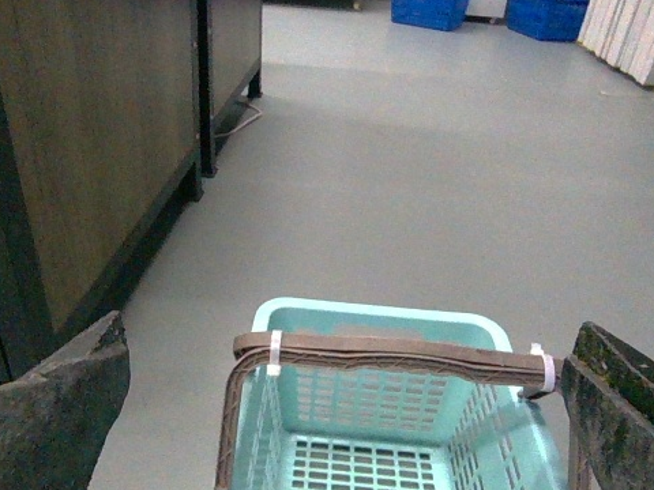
Q1. the spot at (153, 79) further from lens than the spot at (53, 298)
A) Yes
B) No
A1. A

Q2. Depth reading at the spot at (179, 155)?
A) 23 cm
B) 49 cm
C) 105 cm
D) 226 cm
A2. C

Q3. What's the depth of the spot at (256, 451) in this frame?
A) 52 cm
B) 25 cm
A3. A

Q4. Depth-wise, the spot at (139, 178) or the spot at (63, 421): which comes first?
A) the spot at (139, 178)
B) the spot at (63, 421)
A4. B

